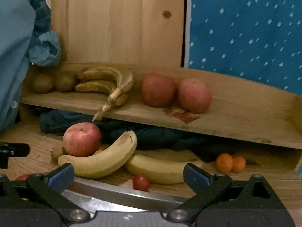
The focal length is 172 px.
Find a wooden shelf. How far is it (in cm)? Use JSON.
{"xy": [230, 125], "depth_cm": 25.8}
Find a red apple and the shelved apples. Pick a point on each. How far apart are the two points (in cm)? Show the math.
Red apple: pixel (82, 140), depth ≈ 25.5 cm
Shelved apples: pixel (194, 95), depth ≈ 27.1 cm
Gap in the image plane ≈ 19.6 cm
Depth gap = 27.1 − 25.5 = 1.6 cm
Straight-line distance = √(gap in the image plane² + depth gap²) = √(19.6² + 1.6²) = 19.7 cm
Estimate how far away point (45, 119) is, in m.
0.336
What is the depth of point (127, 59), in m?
0.367
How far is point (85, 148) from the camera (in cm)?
25.7
